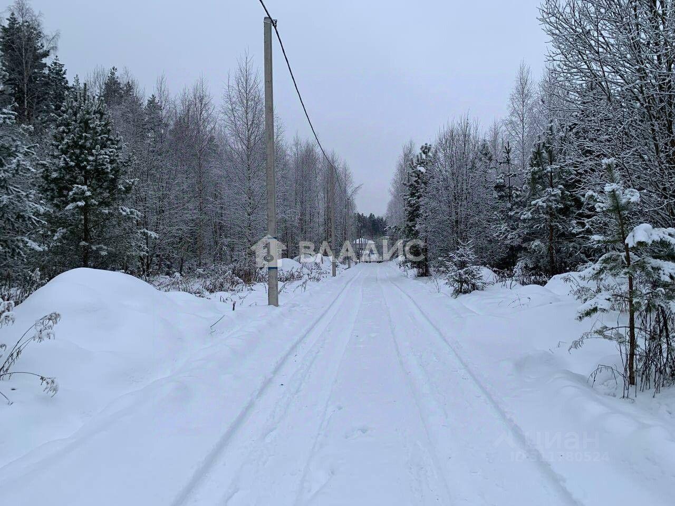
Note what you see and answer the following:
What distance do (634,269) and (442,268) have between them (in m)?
12.6

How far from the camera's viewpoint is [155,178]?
65.2 ft

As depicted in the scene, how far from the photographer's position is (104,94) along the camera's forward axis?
84.7ft

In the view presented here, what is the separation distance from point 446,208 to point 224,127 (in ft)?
49.9

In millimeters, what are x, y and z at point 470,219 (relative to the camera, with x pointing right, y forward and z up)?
(7101, 17125, 1793)

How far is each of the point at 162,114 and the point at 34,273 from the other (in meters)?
30.3

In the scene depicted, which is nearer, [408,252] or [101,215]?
[101,215]

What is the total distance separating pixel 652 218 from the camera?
3834 mm

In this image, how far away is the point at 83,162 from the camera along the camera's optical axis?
11.5 metres

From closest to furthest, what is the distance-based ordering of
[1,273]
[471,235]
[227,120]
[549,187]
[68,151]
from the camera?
[1,273]
[68,151]
[549,187]
[471,235]
[227,120]

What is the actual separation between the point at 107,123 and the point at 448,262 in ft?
47.4

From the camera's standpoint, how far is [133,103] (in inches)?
900

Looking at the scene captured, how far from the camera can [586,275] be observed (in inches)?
138

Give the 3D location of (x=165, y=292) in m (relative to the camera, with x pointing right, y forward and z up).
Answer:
(-3.99, 7.44, -0.93)

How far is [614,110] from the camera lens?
3867 mm

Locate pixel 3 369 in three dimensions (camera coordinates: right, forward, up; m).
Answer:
(-3.23, 3.09, -1.12)

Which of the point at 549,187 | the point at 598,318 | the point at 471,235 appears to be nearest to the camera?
the point at 598,318

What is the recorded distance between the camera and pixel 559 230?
1465 cm

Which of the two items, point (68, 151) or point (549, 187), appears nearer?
point (68, 151)

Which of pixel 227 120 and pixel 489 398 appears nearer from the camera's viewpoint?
pixel 489 398

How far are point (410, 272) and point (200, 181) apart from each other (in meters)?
18.3

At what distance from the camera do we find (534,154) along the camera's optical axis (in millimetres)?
14891

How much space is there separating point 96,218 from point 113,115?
49.9 ft
